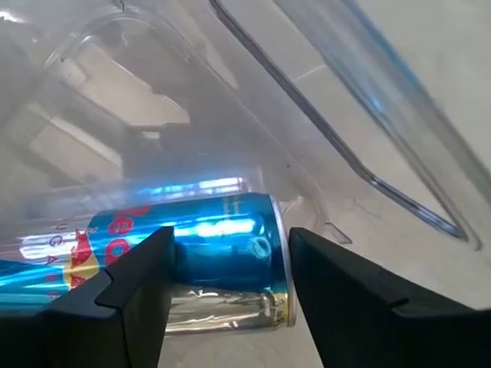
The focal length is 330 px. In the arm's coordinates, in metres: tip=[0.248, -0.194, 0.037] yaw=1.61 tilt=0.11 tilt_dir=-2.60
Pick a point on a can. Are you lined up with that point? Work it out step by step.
Can: at (6, 266)
Spot straight below the gripper: (236, 242)
Error right in the image ≈ -0.072 m
Error up in the image ≈ -0.005 m
Image right, in the arm's axes = (cos(yaw), sin(yaw)) = (cos(1.61), sin(1.61)) = (-0.039, 0.999)
Image up, in the arm's axes = (-sin(yaw), cos(yaw)) = (-0.999, -0.039)
Move = error right × image right + error up × image up = -0.072 × (-0.039, 0.999) + (-0.005) × (-0.999, -0.039) = (0.008, -0.072) m
New position = tip + move = (0.248, -0.194) + (0.008, -0.072) = (0.256, -0.266) m
Length of the move = √(0.008² + (-0.072)²) = 0.072 m
Lined up (within 0.02 m)? 0.072 ≥ 0.02, so no
